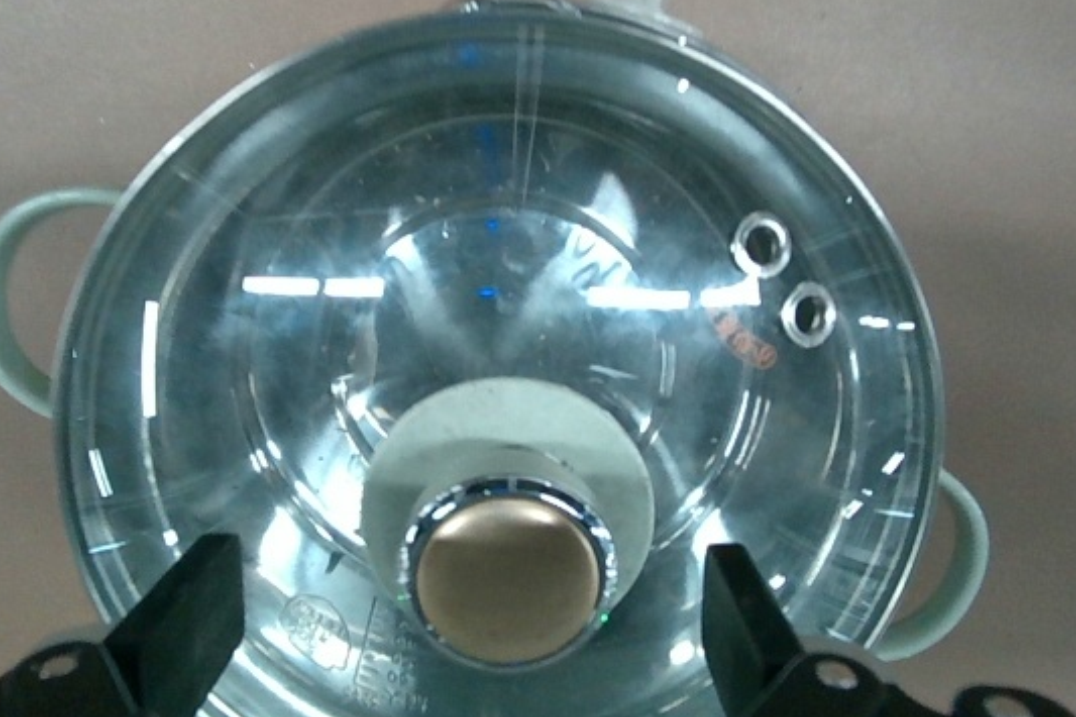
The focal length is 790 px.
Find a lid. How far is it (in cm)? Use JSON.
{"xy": [729, 310], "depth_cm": 23.0}
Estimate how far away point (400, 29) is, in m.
0.189
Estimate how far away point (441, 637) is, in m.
0.154
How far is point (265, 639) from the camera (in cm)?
23.4
